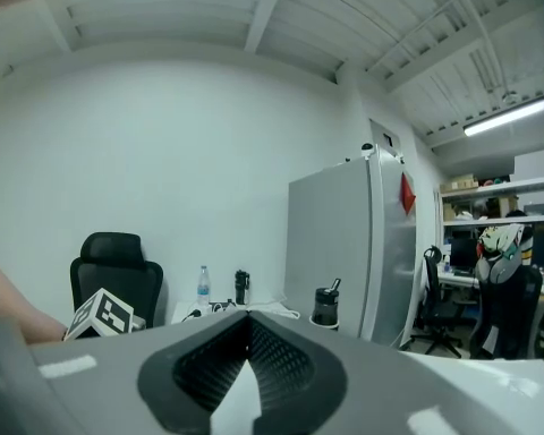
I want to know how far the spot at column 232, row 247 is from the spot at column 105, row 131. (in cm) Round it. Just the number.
110

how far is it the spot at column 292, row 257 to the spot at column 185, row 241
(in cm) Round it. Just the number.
61

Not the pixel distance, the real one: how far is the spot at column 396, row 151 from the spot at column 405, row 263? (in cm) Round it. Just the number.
120

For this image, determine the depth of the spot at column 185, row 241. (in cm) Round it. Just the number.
87

